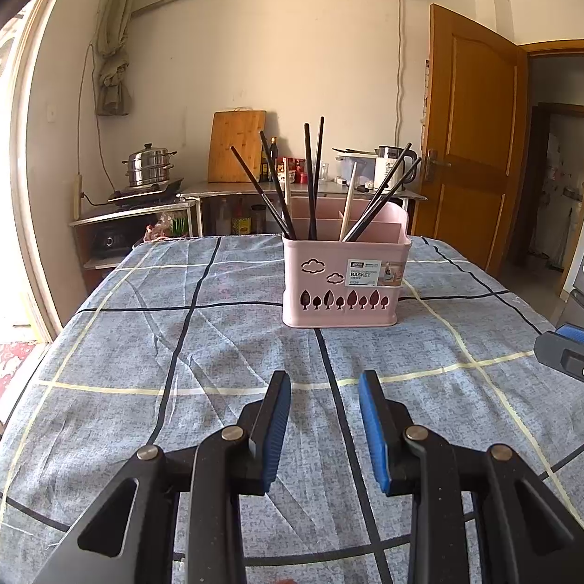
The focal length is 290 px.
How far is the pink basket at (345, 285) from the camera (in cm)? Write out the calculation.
Real span ≈ 13.9 cm
Edges: (285, 262), (405, 263)
Span in the image = √((405 - 285)² + (263 - 262)²) = 120 px
Depth = focal length × real span / span in the image = 290 × 13.9 / 120 = 33.6 cm
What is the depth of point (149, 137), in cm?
125.7
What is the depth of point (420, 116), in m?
1.510
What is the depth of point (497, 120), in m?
1.228
